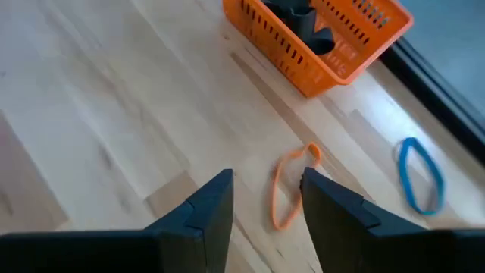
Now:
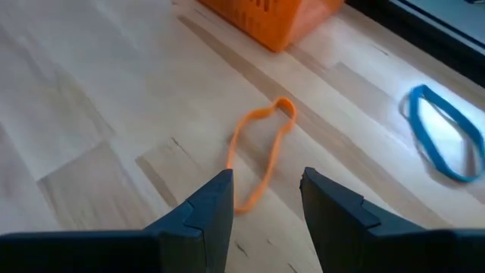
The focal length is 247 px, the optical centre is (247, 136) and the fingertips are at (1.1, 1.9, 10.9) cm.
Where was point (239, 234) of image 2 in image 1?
[277, 244]
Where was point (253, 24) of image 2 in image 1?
[290, 71]
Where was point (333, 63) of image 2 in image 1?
[350, 110]
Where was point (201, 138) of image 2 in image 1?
[254, 172]
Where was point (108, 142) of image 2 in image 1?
[187, 171]
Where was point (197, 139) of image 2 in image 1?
[250, 173]
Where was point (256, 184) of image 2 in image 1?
[290, 210]
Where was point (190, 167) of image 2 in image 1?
[246, 194]
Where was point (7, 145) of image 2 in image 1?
[115, 170]
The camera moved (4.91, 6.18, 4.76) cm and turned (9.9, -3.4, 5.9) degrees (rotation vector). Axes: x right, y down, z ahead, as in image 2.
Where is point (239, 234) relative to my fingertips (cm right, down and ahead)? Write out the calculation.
Same point in image 1: (277, 244)
Lens distortion: small
With the camera's turn undone = (277, 244) rotated by (-9.9, 3.4, -5.9) degrees = (310, 296)
Shift in x = 310 - 239 = 71 px
Pixels from centre = 310 - 247 = 63 px
Depth = (focal length * move right - pixels from centre * move ahead) / shift = (247 * 4.91 - 63 * 4.76) / 71 = (1212.77 - 299.88) / 71 = 912.89 / 71 = 12.9 cm
Right of the camera = (x - centre x) * depth / focal length = (239 - 247) * 12.9 / 247 = -0.4 cm
Down from the camera = (y - centre y) * depth / focal length = (234 - 136) * 12.9 / 247 = 5.1 cm
From the fingertips = (right, down, depth) - fingertips = (-0.4, 5.1, 12.9) - (1.1, 1.9, 10.9) = (-1.5, 3.2, 2.0) cm
Between the fingers? no
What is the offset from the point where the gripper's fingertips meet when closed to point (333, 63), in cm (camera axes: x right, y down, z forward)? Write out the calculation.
Same point in image 1: (350, 110)
Lens distortion: small
With the camera's turn undone = (350, 110) rotated by (-9.9, 3.4, -5.9) degrees = (366, 141)
Shift in y = 141 - 63 = 78 px
Pixels from centre = 141 - 136 = 5 px
Depth = (focal length * move down - pixels from centre * move ahead) / shift = (247 * 6.18 - 5 * 4.76) / 78 = (1526.46 - 23.8) / 78 = 1502.66 / 78 = 19.3 cm
Right of the camera = (x - centre x) * depth / focal length = (333 - 247) * 19.3 / 247 = 6.7 cm
Down from the camera = (y - centre y) * depth / focal length = (63 - 136) * 19.3 / 247 = -5.7 cm
From the fingertips = (right, down, depth) - fingertips = (6.7, -5.7, 19.3) - (1.1, 1.9, 10.9) = (5.6, -7.6, 8.4) cm
Between the fingers? no
